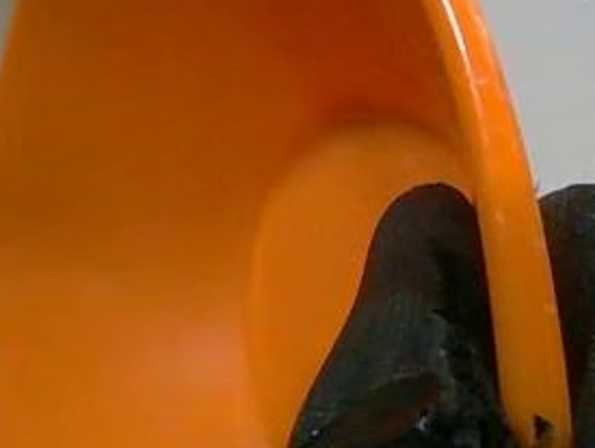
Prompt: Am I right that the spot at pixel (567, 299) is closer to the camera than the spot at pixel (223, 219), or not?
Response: Yep.

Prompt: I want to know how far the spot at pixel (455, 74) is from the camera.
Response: 0.068 m.

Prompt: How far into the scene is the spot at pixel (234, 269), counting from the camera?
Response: 0.186 m.

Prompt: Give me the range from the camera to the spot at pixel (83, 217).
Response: 0.196 m.

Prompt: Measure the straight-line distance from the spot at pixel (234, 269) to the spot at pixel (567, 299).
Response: 0.120 m.

